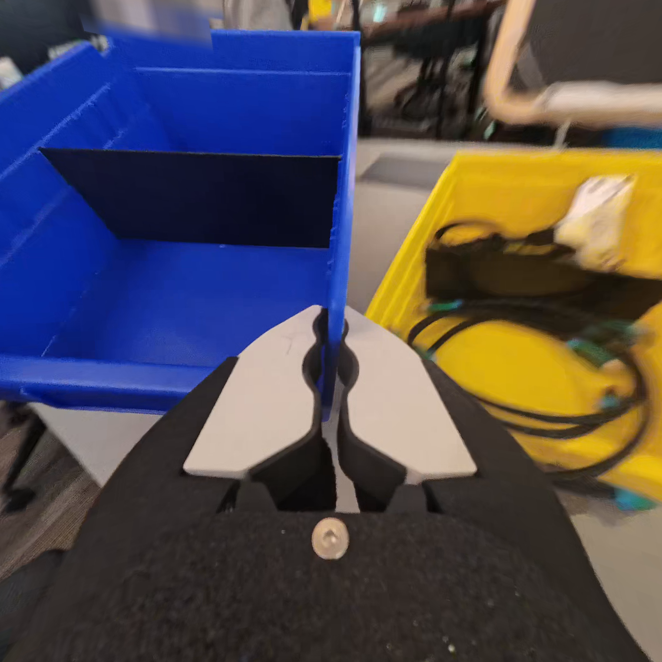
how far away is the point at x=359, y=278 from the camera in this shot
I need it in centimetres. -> Approx. 40.3 centimetres
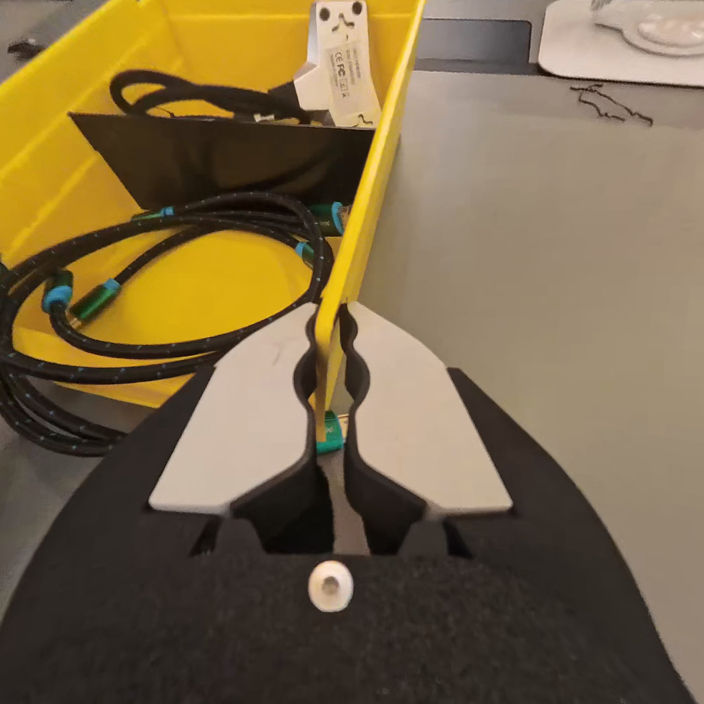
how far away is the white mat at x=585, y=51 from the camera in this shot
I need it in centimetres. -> Approx. 34.6 centimetres
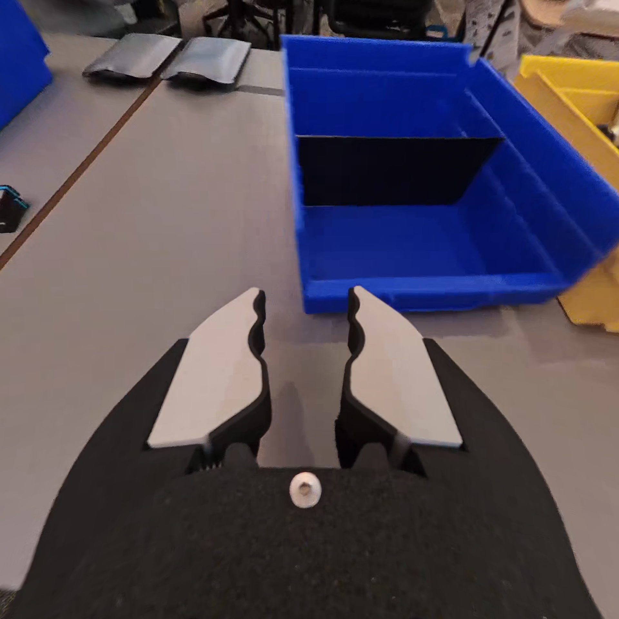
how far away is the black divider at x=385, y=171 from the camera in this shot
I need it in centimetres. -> Approx. 26.0 centimetres
